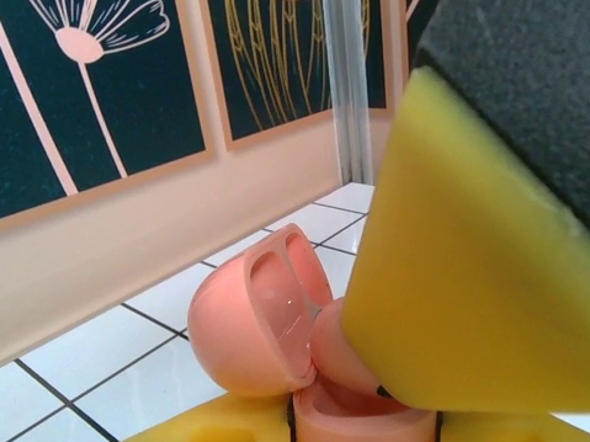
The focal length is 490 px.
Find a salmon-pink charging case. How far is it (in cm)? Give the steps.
Location: (256, 305)
Opposite edges: (232, 258), (297, 388)
Span in the image = √((297 − 232)² + (388 − 258)²) = 145 px
Real span ≈ 2.0 cm
Distance = focal length × real span / span in the image = 490 × 2.0 / 145 = 6.8 cm
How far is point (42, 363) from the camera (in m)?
0.415
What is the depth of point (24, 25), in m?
0.419
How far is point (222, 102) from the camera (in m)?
0.603
